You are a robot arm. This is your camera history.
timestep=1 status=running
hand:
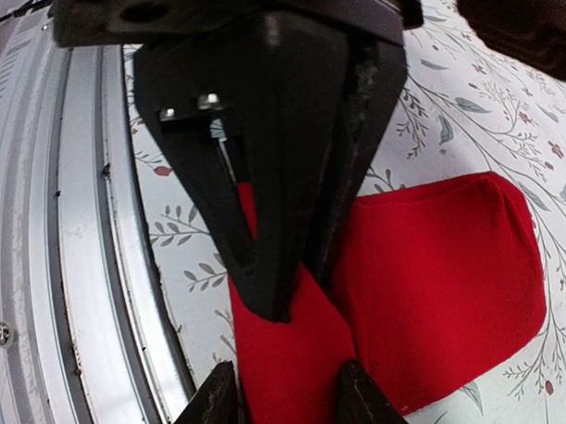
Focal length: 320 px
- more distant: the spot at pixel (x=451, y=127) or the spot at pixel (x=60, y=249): the spot at pixel (x=451, y=127)
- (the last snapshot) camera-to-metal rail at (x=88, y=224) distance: 12.4cm
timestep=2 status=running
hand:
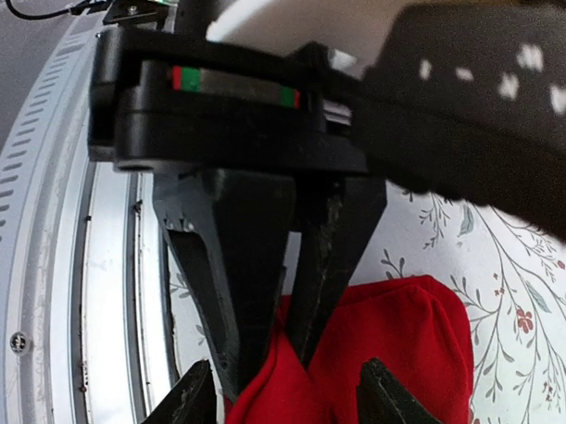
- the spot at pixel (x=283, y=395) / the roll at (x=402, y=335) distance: 6.9cm
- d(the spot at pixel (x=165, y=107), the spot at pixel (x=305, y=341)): 7.5cm
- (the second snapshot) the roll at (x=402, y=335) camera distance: 12.5cm
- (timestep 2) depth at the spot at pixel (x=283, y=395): 8.0cm
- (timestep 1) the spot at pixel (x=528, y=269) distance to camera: 11.6cm
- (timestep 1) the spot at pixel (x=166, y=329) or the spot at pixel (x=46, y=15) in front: the spot at pixel (x=166, y=329)
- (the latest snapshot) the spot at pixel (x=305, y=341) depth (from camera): 9.0cm
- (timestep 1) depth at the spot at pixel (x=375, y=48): 6.4cm
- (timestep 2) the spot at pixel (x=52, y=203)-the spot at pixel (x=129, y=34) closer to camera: the spot at pixel (x=129, y=34)
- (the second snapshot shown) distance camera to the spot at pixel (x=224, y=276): 6.8cm
